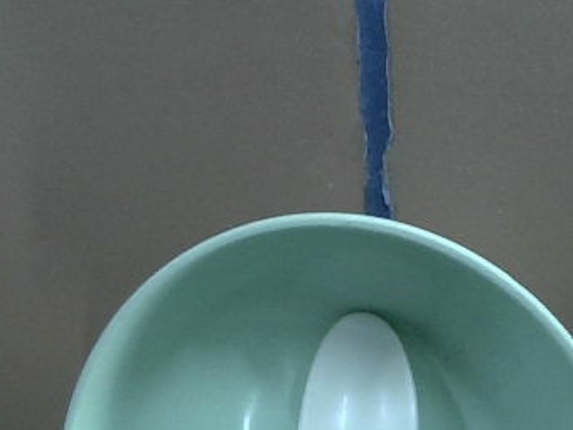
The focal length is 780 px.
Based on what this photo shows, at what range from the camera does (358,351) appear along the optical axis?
22.2cm

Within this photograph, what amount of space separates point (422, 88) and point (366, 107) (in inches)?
0.69

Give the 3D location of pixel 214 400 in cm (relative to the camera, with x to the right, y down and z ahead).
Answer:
(-2.0, 5.2, 22.3)

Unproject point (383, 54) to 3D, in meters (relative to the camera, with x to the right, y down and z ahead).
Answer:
(0.029, -0.048, 0.229)

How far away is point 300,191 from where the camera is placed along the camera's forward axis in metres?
0.238

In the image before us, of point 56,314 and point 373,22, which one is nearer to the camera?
point 373,22

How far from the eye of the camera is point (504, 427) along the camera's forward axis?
0.210 meters

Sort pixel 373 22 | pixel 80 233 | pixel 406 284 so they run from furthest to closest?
pixel 80 233, pixel 373 22, pixel 406 284

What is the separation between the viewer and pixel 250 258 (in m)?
0.193

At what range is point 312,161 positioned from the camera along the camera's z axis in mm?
237

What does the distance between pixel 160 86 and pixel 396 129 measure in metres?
0.077

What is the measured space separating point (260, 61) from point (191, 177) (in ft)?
0.140

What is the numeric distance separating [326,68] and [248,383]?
0.314 feet

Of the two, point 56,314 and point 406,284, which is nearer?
point 406,284

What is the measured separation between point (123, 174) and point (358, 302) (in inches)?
3.50

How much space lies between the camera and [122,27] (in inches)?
9.97

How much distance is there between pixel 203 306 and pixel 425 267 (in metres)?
0.059

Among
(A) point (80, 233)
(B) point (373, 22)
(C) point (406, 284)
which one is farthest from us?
(A) point (80, 233)

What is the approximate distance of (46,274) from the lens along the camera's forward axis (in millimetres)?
264

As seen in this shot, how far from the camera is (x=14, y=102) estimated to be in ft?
0.870

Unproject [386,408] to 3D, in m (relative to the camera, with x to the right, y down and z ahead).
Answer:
(0.028, 0.053, 0.216)

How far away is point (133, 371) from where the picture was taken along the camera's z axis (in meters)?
0.204

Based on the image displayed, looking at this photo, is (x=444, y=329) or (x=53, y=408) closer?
(x=444, y=329)
